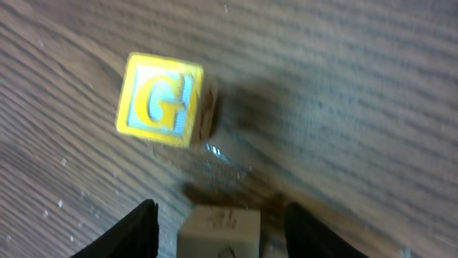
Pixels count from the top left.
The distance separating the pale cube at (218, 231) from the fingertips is 0.011 metres.
